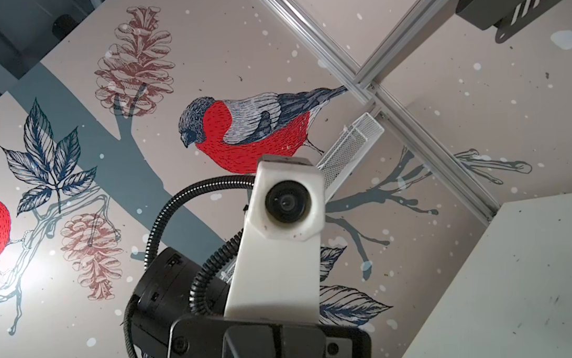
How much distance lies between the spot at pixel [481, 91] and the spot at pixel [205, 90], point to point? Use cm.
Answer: 55.0
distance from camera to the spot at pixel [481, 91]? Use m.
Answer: 0.680
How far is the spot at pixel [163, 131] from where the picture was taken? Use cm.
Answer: 75.4
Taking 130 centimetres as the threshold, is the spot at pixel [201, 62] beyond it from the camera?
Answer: nope
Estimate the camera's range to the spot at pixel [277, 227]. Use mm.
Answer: 164
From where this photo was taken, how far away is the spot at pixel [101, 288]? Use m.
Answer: 0.674
